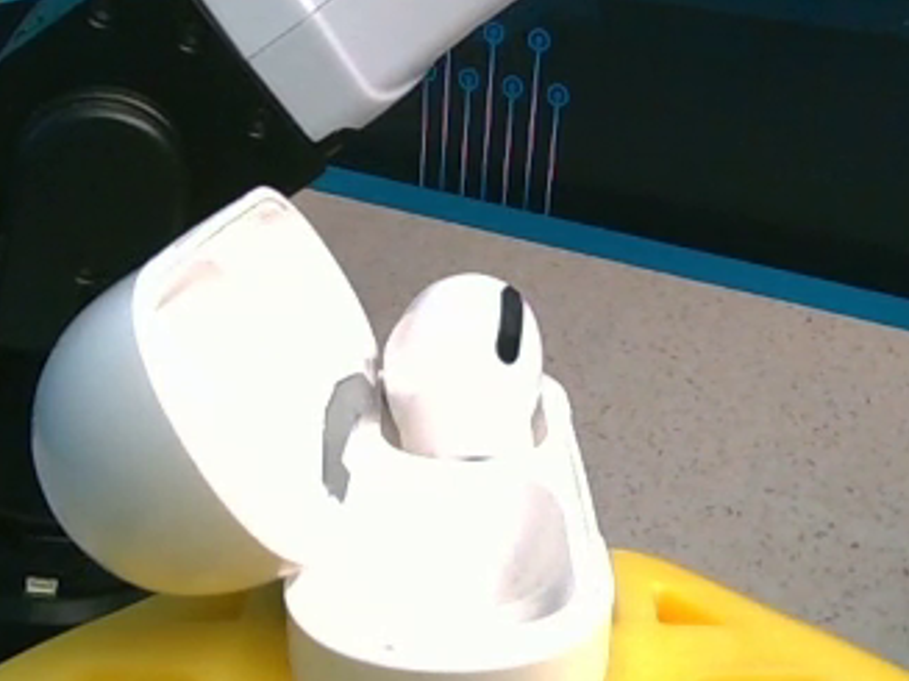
Q1. How wide is the white earbud from the gripper's point of view? I need it in inches. Number only.
A1. 0.6

Q2. How far does the camera sit from the white earbud? I need it in inches. Number only.
A2. 3.8

